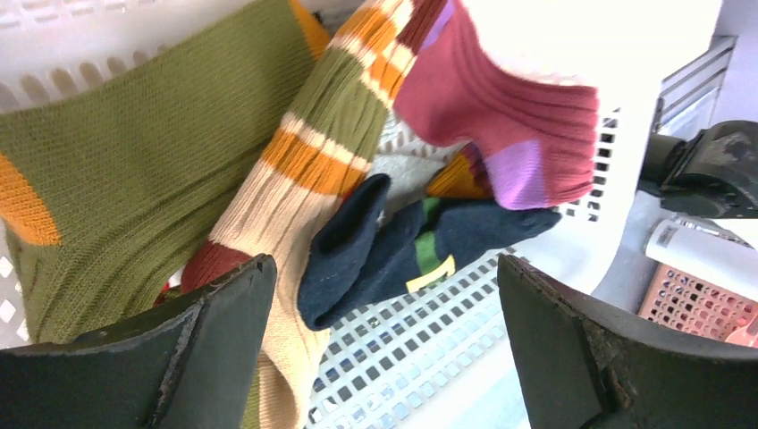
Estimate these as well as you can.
In the left-right direction, how far is the basket near [429, 349] from the fingers?
Answer:
1.1 inches to the right.
How far ahead, along the approach direction, is the dark navy sock near [357, 255] from the gripper fingers?
Answer:
Close to 1.0 inches.
Along the gripper's pointing direction, how far is the fingertip plane from the basket near [429, 349]?
Answer:
Estimated 0.6 inches.
how much to nudge the hand left or right for the dark navy sock near [357, 255]
Answer:
About 0.5 inches to the left, I think.
